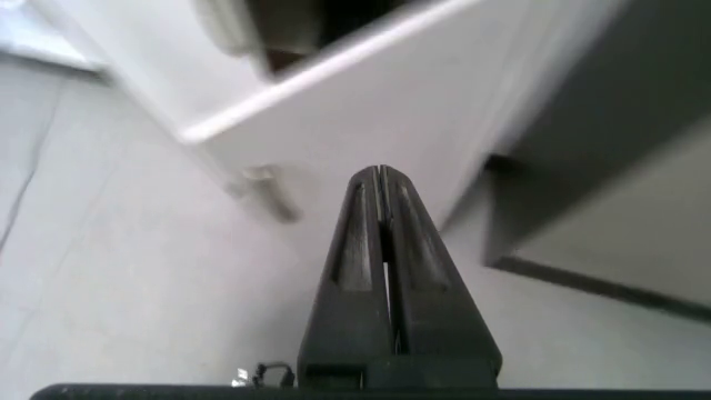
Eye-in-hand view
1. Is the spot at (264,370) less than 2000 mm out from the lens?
yes
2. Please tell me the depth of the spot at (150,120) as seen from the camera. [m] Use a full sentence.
From the viewpoint of this photo, the spot at (150,120) is 1.195 m away.
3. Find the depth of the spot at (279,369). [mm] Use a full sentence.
The spot at (279,369) appears at a camera distance of 961 mm.
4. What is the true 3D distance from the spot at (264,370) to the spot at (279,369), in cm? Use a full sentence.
The spot at (264,370) and the spot at (279,369) are 3.8 cm apart.
